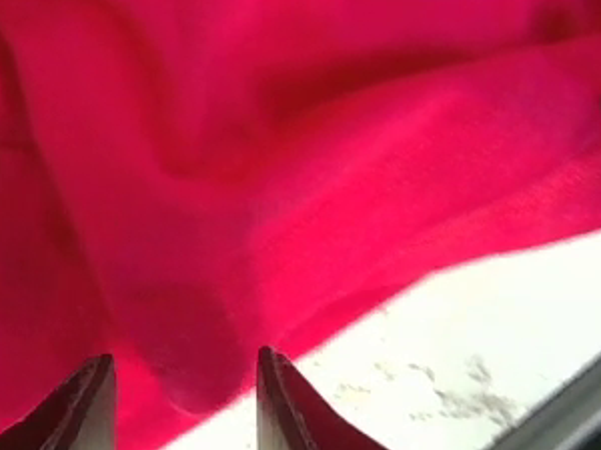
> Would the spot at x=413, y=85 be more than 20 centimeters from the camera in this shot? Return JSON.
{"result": false}
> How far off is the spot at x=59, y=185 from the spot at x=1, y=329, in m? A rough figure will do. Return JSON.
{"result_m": 0.03}
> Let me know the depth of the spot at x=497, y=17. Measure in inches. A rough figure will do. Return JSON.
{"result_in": 7}
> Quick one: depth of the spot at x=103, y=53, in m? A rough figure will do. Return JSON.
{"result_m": 0.12}
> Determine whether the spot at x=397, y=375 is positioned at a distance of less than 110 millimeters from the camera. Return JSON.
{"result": false}
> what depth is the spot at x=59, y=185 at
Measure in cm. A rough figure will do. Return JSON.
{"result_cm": 12}
